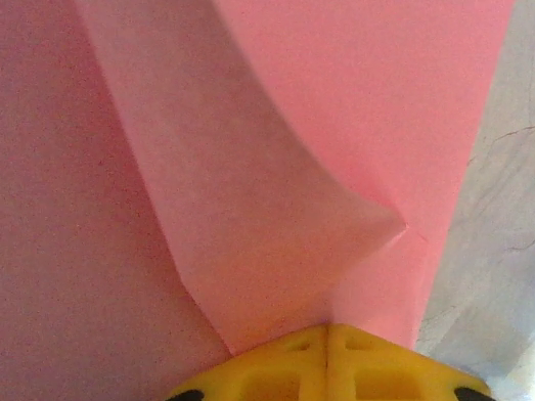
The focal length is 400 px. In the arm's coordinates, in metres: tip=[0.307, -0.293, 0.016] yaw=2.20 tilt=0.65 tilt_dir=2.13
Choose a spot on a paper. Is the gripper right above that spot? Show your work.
Paper: at (251, 116)
Spot straight below the gripper: (320, 341)
Gap right in the image ~ -0.013 m
Gap up in the image ~ 0.057 m
Image right, in the arm's axes = (cos(yaw), sin(yaw)) = (cos(2.20), sin(2.20)) = (-0.589, 0.808)
Image up, in the arm's axes = (-sin(yaw), cos(yaw)) = (-0.808, -0.589)
Move = gap right * image right + gap up * image up = -0.013 * (-0.589, 0.808) + 0.057 * (-0.808, -0.589) = (-0.038, -0.044) m
Target = tip + move = (0.307, -0.293) + (-0.038, -0.044) = (0.269, -0.337) m
Length of the move = sqrt((-0.038)**2 + (-0.044)**2) = 0.058 m
Lined up (within 0.02 m)? 0.058 >= 0.02, so no
